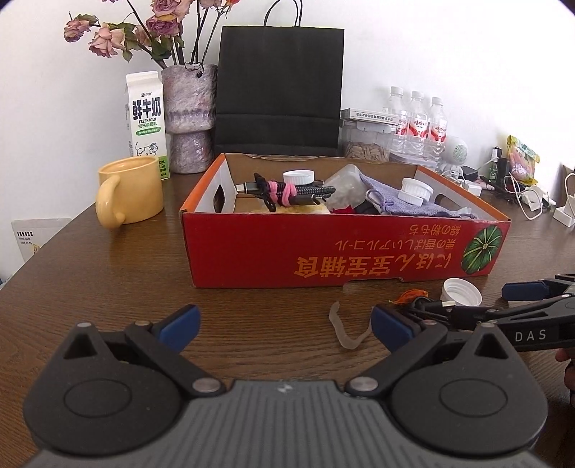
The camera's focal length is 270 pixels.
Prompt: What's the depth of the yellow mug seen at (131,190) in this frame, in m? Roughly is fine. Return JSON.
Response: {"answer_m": 0.31}

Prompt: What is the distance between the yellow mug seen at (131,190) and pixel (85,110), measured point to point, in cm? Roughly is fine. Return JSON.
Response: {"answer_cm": 53}

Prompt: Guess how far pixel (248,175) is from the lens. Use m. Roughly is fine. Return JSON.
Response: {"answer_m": 0.40}

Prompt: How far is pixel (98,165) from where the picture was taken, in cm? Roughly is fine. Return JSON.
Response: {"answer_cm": 61}

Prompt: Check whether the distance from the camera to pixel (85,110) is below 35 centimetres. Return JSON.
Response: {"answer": false}

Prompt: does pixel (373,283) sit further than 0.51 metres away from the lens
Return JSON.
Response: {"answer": false}

